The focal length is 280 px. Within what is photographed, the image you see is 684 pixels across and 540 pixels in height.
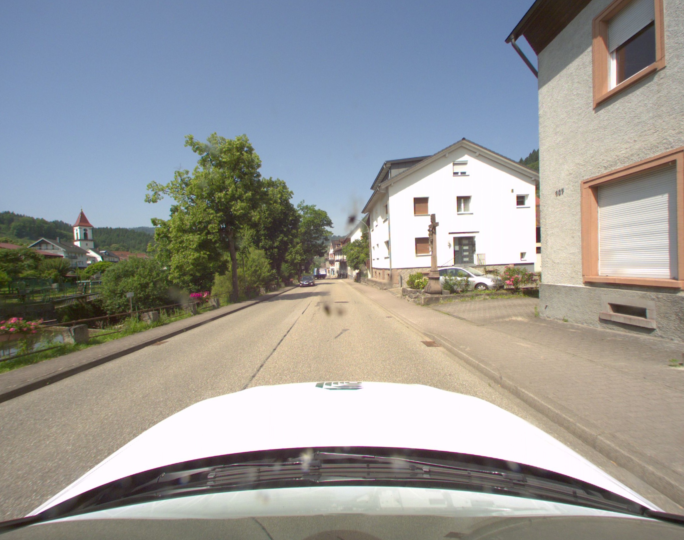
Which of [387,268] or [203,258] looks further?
[387,268]

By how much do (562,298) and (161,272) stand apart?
114ft

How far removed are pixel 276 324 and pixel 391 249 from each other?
552 inches

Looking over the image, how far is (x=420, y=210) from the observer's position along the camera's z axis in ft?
70.8

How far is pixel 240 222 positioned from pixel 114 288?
1924cm

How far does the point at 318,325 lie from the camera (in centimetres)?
854

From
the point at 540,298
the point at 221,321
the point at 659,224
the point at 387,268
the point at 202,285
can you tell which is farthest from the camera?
the point at 202,285

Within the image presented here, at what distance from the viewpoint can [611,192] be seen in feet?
19.7

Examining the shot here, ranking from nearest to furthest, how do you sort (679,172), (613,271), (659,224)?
(679,172)
(659,224)
(613,271)

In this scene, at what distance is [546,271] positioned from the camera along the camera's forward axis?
760cm

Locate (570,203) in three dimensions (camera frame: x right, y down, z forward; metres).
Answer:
(5.32, -1.53, 6.80)

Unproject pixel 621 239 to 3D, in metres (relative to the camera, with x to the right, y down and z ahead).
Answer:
(5.58, -0.60, 5.85)

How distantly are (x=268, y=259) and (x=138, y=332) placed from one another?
26.1 meters

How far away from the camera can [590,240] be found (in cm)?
634

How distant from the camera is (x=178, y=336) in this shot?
800 cm

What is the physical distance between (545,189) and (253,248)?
30334 millimetres

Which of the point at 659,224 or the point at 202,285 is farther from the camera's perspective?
the point at 202,285

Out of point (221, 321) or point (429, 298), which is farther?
point (429, 298)

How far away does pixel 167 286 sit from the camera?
28993 millimetres

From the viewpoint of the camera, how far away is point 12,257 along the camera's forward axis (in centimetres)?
4024

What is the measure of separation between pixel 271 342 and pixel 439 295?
833 cm

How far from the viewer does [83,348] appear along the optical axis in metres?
6.38

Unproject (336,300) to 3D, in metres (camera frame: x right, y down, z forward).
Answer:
(-0.39, 1.79, 16.82)
